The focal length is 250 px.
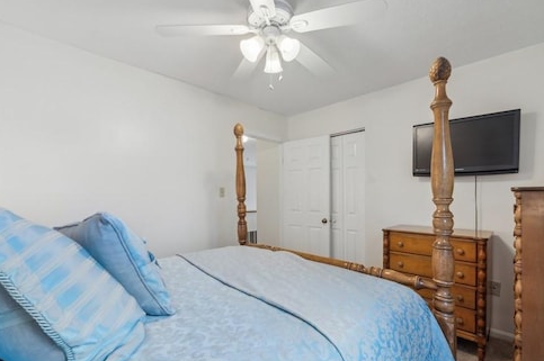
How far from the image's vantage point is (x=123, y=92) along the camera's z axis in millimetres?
2523

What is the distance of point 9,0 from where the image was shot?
1.77 m

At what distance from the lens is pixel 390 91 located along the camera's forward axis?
295cm

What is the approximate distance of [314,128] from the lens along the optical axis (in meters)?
3.76

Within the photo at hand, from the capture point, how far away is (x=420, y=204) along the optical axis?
2644 mm

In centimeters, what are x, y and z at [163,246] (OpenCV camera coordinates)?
(-111, 71, 266)

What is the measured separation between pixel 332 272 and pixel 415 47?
1984mm

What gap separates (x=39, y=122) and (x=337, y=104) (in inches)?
121

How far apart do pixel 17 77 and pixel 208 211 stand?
1.90 m

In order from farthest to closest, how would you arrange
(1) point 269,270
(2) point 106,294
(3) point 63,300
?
(1) point 269,270
(2) point 106,294
(3) point 63,300

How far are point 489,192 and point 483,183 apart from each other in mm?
93

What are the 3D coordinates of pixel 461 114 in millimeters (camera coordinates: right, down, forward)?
(1838, -627, 2423)

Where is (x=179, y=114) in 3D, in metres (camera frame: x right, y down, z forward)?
(-0.99, -0.70, 2.88)

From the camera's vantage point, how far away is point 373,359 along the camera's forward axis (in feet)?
2.52

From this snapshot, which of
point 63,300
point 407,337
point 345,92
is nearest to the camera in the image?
point 63,300

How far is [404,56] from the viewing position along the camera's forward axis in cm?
228

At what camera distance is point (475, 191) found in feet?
7.49

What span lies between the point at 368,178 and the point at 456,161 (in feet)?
3.22

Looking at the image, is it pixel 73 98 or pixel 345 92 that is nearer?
pixel 73 98

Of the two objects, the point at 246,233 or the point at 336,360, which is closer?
the point at 336,360

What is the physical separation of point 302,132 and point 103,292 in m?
3.48

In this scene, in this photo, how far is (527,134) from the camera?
6.76 feet

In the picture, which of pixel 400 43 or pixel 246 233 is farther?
pixel 246 233
